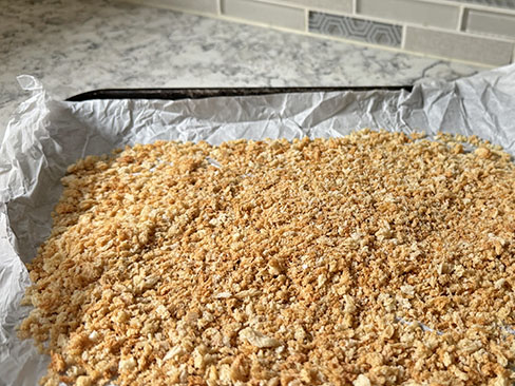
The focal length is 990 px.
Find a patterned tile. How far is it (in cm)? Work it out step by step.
Position in the image: (355, 29)
Endpoints: (308, 20), (401, 37)
Size in pixels = sqrt((401 - 308)^2 + (37 - 20)^2) = 95 px
Real size ≈ 12.5 cm
Distance from the camera = focal length * real size / size in pixels = 990 * 12.5 / 95 = 130.3 cm
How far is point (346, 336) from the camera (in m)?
0.932
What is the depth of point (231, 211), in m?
1.047
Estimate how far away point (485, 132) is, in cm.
116.3
